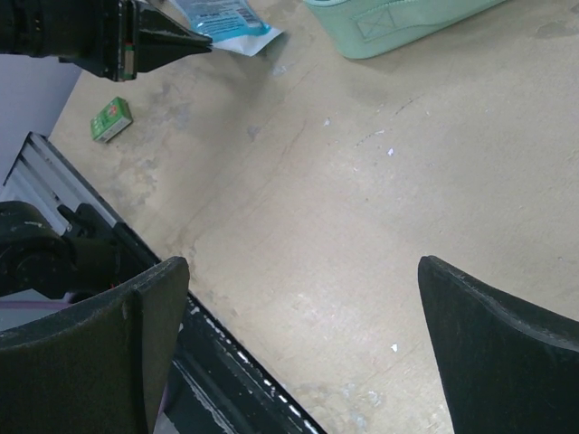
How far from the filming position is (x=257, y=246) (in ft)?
1.295

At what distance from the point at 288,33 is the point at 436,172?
220mm

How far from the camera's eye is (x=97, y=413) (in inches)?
3.40

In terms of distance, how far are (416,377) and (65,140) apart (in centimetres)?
56.6

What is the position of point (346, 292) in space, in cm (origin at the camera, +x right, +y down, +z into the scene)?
(5.0, 6.6, 34.3)

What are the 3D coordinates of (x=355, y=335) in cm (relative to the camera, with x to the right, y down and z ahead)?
(5.6, 10.2, 33.2)

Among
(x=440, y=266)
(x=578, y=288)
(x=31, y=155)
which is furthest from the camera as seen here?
(x=31, y=155)

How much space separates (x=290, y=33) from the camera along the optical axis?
41.4cm

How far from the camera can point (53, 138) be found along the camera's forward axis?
0.603 metres

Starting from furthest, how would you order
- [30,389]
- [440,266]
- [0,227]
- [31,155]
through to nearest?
[31,155] > [0,227] > [440,266] > [30,389]

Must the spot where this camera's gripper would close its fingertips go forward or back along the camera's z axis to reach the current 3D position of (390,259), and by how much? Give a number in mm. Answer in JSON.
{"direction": "forward", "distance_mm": 178}

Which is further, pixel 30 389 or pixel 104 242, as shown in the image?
pixel 104 242

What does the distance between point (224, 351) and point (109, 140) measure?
32.9 centimetres

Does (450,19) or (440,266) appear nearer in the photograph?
(440,266)

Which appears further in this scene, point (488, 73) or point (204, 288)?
point (204, 288)

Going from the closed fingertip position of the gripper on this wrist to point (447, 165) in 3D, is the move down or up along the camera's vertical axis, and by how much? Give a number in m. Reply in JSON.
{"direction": "up", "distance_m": 0.059}

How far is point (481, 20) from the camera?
0.319 m

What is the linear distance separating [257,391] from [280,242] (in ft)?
0.466

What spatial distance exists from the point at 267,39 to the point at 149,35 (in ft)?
0.429

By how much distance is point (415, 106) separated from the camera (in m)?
0.336

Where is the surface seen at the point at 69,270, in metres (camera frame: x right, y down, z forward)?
(-0.219, 0.054, 0.397)

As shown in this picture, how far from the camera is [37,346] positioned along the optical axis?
69 mm

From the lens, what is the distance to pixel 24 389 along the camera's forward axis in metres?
0.065

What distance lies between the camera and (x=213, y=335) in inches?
15.82

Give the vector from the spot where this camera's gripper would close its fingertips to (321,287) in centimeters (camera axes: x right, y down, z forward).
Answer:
(2.4, 4.7, 20.5)

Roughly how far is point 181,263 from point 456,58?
0.296 meters

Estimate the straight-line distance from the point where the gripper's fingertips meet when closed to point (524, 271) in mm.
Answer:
211
